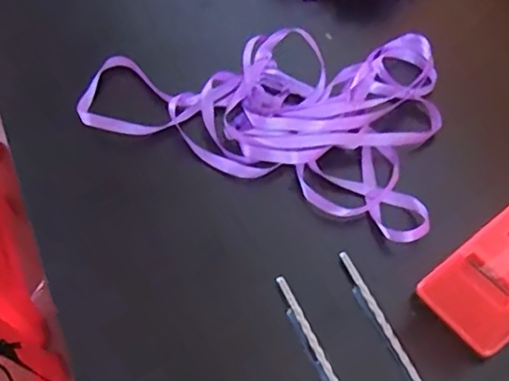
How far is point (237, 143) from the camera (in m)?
0.47
